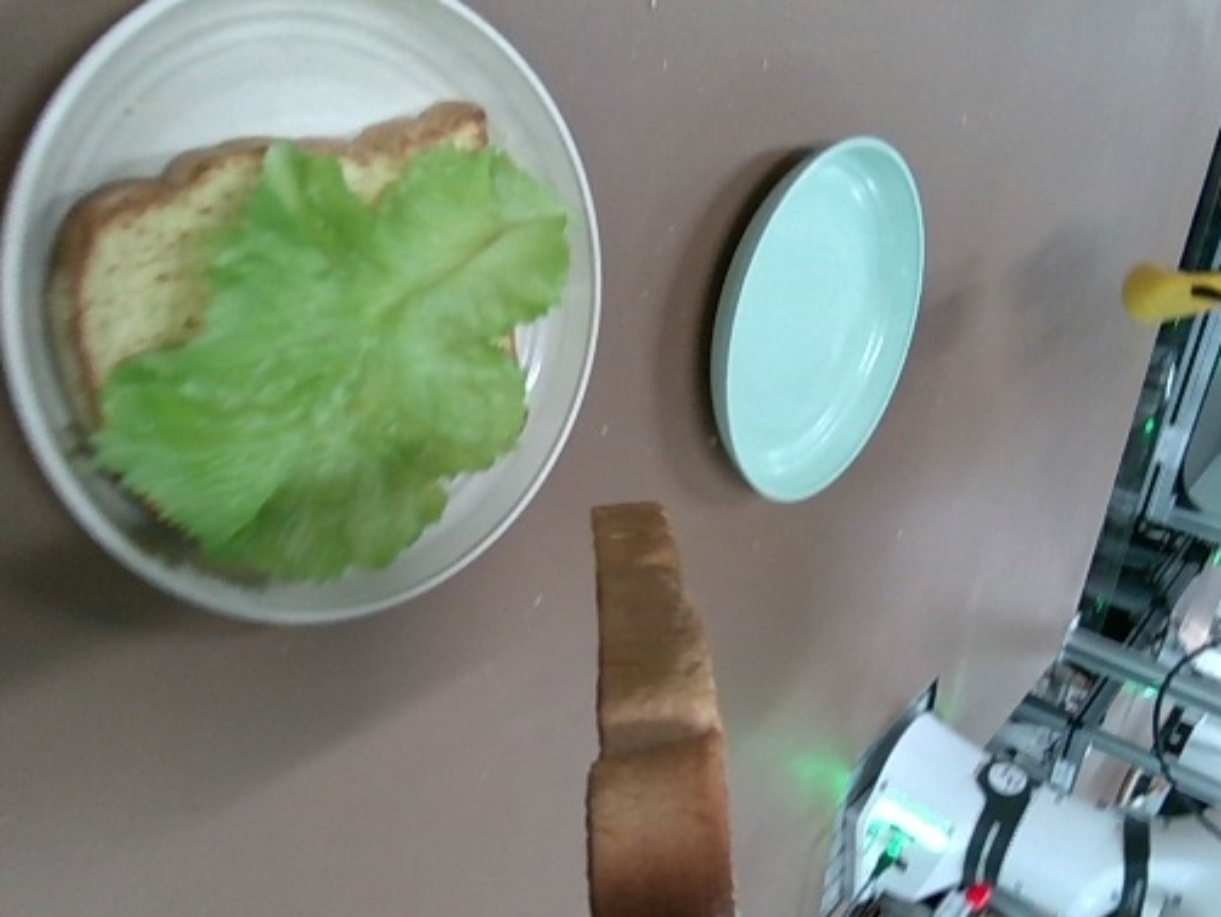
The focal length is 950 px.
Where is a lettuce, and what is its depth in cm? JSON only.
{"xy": [346, 380], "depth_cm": 29.3}
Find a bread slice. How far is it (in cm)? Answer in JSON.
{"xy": [130, 263], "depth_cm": 24.3}
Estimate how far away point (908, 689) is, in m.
1.01
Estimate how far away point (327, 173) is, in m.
0.27
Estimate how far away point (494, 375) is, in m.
0.34
